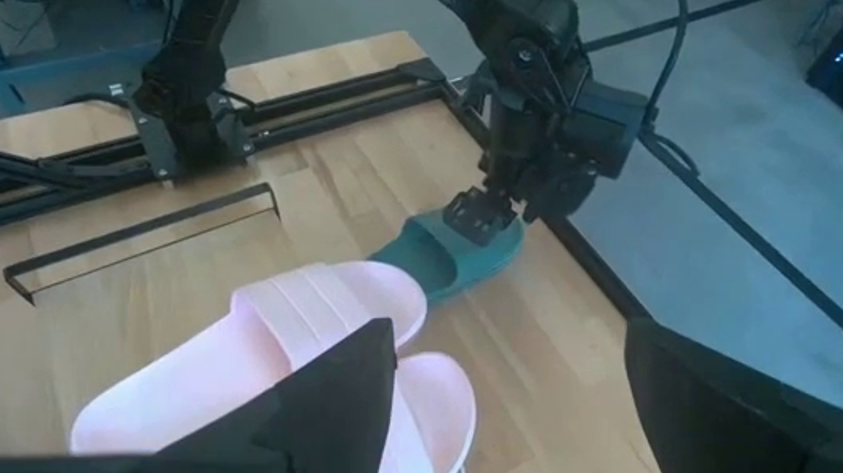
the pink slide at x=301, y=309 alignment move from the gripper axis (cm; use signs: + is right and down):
[-13.5, 11.0]
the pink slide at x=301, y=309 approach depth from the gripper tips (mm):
238
